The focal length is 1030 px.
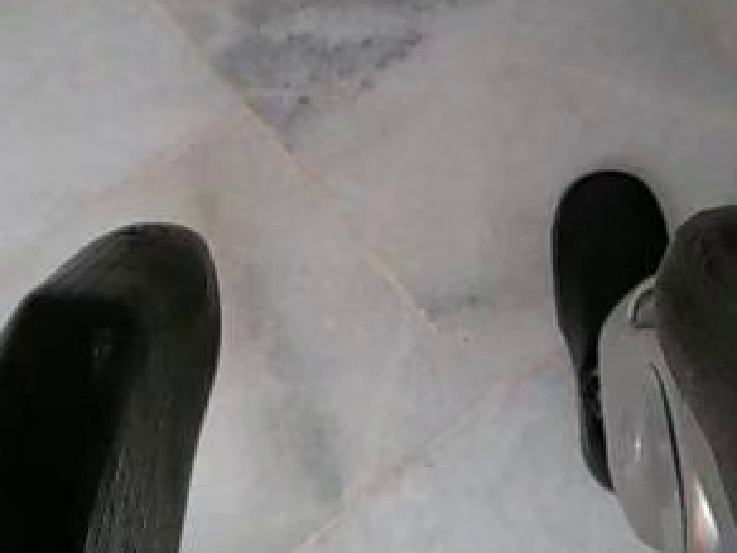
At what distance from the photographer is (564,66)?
25.41 inches

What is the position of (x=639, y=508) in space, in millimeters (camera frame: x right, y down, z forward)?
(96, 82, 374)

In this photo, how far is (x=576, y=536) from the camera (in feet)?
2.226

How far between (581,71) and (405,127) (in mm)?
118

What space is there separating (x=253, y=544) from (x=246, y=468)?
5.2 centimetres

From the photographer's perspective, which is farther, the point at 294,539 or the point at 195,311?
the point at 294,539

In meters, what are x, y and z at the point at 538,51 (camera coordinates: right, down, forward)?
(0.109, -0.144, 0.647)

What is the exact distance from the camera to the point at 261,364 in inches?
27.49

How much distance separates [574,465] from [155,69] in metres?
0.380

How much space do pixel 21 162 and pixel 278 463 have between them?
27.2 centimetres

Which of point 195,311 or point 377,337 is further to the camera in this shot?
point 377,337

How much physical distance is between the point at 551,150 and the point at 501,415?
174 mm

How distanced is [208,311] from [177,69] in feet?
2.006

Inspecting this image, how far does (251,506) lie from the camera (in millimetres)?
711

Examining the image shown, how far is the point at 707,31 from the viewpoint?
0.630 metres

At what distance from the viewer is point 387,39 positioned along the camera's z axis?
0.660 meters

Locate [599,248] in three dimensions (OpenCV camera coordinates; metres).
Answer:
(0.139, -0.017, 0.622)

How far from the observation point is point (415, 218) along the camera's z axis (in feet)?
2.200

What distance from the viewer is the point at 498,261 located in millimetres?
666

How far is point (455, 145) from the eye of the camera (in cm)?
66.1

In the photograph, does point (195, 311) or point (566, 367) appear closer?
point (195, 311)
